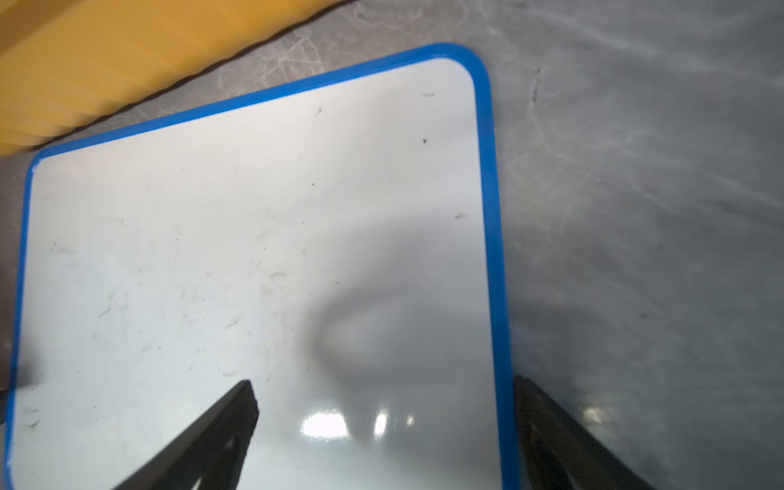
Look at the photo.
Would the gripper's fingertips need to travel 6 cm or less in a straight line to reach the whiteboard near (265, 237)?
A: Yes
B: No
B

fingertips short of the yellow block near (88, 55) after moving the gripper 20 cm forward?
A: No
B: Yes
A

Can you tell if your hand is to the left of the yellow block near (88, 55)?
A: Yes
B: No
B

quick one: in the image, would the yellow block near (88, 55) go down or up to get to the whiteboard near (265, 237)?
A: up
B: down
B

